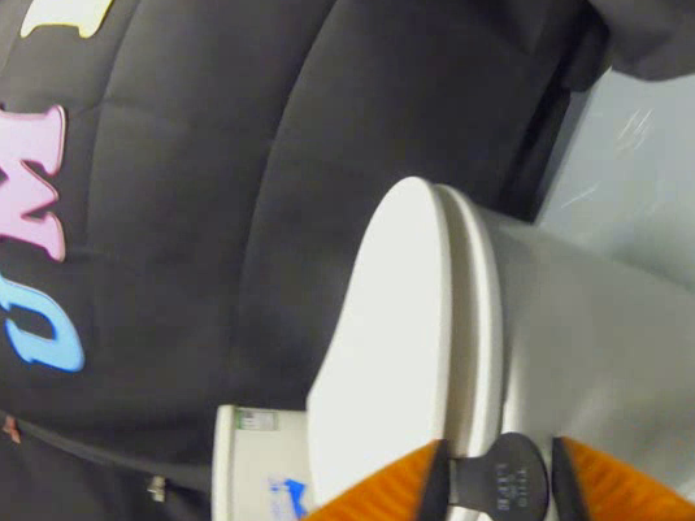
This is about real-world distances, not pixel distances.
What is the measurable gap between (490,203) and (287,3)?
591mm

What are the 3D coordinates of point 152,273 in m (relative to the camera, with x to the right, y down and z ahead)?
(-0.426, 0.027, 0.845)

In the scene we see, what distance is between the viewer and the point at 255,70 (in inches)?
25.39

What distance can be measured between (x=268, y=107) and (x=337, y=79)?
126 mm

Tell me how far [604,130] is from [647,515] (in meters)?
0.795

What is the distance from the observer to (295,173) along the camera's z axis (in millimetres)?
754

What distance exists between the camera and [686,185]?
459 mm

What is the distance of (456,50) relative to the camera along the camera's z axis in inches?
25.25

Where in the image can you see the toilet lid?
(383, 331)

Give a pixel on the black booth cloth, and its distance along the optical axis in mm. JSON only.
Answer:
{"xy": [281, 174], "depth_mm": 753}

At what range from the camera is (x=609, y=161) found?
0.637m

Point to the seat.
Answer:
(477, 305)

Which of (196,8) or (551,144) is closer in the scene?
(196,8)

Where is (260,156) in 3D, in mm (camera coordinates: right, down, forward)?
(-165, -205, 731)

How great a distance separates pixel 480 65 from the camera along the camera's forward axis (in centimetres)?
65.7

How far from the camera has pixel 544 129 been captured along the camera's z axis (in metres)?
0.770

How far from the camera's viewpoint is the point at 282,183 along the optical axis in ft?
2.504

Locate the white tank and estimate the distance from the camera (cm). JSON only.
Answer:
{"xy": [261, 474], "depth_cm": 51.4}

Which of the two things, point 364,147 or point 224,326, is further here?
point 224,326

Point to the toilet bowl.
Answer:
[617,356]

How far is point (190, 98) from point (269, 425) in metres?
0.608

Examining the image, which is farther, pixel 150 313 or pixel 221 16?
pixel 150 313
